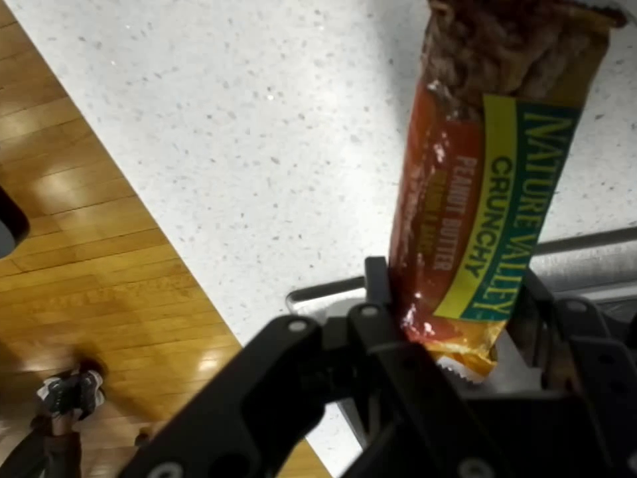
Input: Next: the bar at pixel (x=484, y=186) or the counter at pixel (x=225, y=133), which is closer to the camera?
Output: The bar.
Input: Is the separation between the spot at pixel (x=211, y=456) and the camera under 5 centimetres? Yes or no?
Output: No.
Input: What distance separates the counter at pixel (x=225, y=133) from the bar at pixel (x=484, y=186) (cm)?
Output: Approx. 12.8 centimetres.
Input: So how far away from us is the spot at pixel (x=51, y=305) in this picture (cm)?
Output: Approx. 177.3 centimetres.
